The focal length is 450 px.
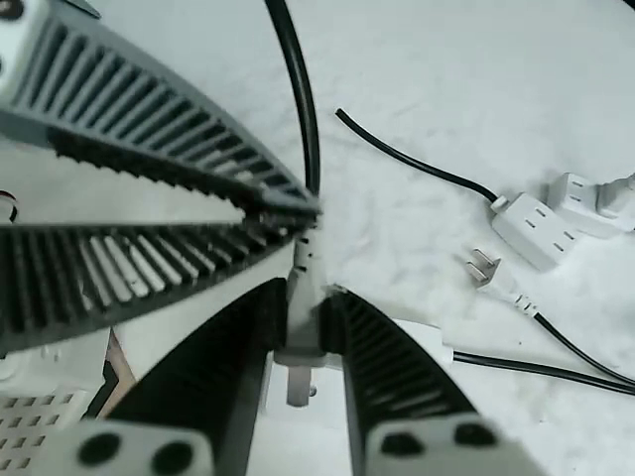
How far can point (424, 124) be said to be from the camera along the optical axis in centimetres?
34.1

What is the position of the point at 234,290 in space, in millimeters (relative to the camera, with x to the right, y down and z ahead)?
(-57, 32, 274)

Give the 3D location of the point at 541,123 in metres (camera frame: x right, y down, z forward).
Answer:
(0.167, -0.090, 0.350)

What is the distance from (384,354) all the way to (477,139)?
0.904ft

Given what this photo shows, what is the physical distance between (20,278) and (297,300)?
0.063 m

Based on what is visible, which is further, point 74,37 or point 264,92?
point 264,92

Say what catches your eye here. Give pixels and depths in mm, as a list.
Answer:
- white two-prong plug (300, 332): 121 mm

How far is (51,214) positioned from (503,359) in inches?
11.52

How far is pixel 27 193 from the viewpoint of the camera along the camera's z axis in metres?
0.289

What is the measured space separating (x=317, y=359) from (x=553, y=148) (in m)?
0.298

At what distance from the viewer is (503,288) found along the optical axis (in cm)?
27.9

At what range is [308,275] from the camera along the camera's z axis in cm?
11.7

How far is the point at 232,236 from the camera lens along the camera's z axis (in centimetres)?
9.3

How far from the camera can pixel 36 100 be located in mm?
78

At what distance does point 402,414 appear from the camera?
84 millimetres

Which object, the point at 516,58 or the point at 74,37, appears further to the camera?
the point at 516,58

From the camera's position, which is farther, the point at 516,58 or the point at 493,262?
the point at 516,58

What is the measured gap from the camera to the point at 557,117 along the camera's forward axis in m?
0.354
